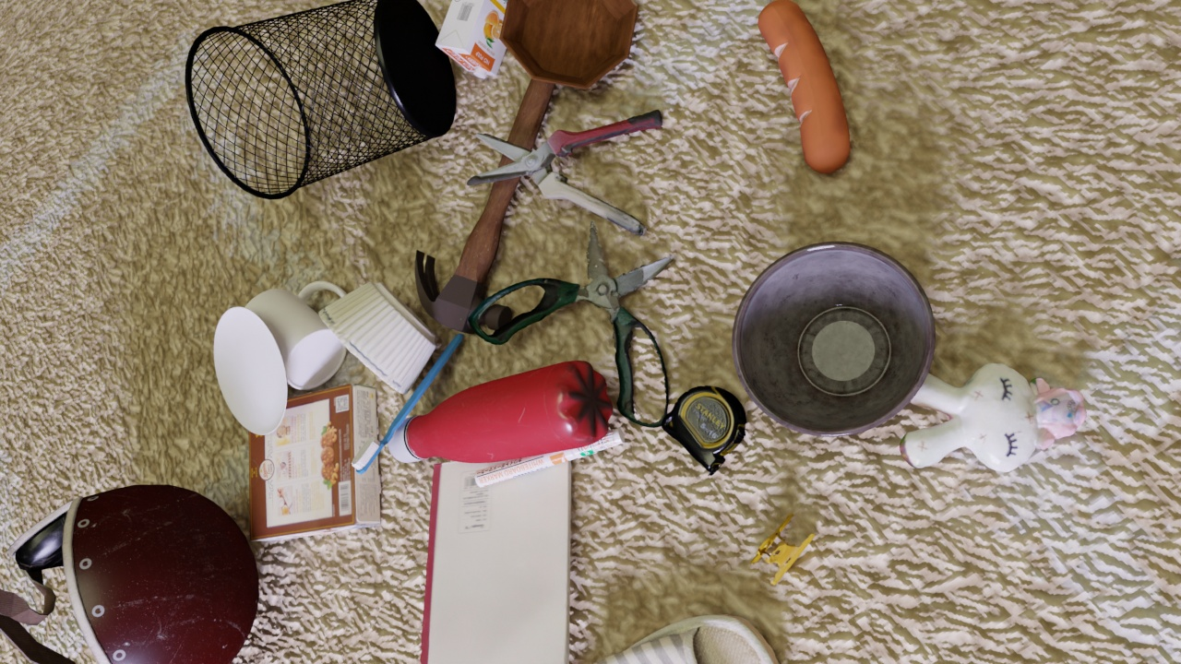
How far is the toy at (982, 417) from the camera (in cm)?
60.5
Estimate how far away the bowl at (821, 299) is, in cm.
64.6
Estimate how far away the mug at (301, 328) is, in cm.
90.3
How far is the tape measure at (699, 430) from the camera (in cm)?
69.8
